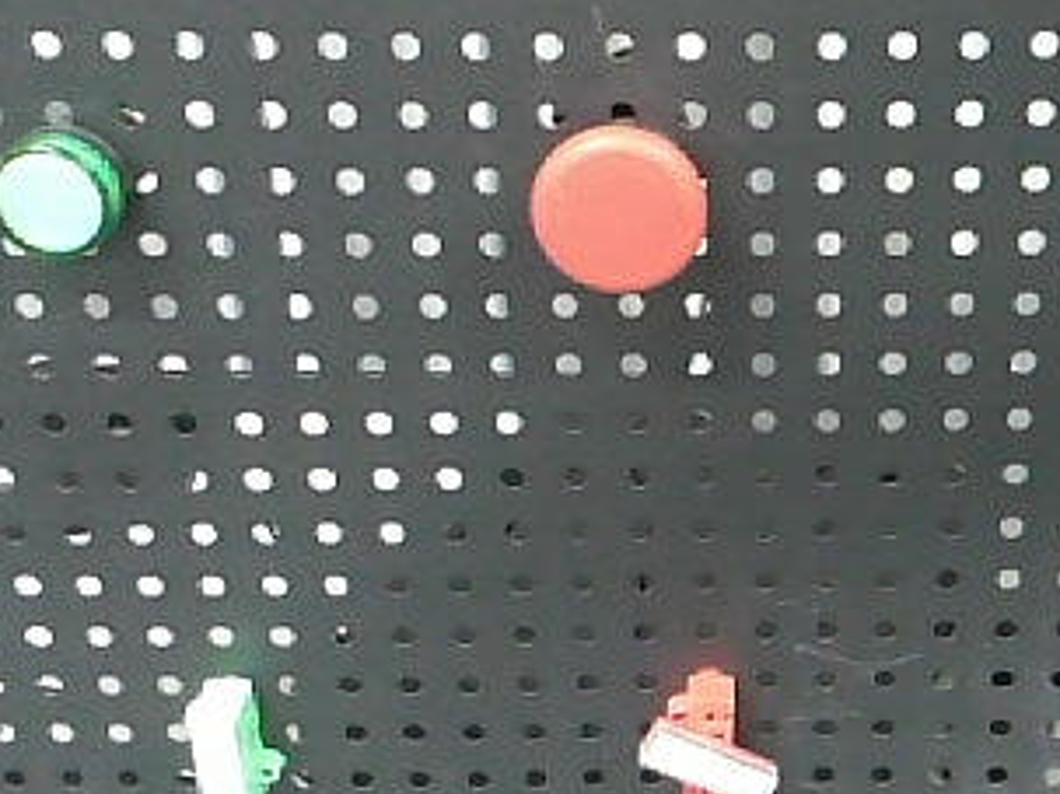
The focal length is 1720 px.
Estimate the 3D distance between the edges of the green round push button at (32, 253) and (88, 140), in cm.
2.9
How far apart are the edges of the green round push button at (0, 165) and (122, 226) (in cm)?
3.1
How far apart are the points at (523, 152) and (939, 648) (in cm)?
17.0
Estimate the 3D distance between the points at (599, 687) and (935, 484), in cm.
10.6
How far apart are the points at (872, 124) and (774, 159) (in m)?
0.024
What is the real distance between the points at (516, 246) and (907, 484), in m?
0.114
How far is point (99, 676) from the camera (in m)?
0.461
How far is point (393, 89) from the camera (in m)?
0.386
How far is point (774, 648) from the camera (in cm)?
45.6
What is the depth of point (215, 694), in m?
0.457
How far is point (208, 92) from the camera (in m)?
0.387
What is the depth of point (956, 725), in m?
0.465
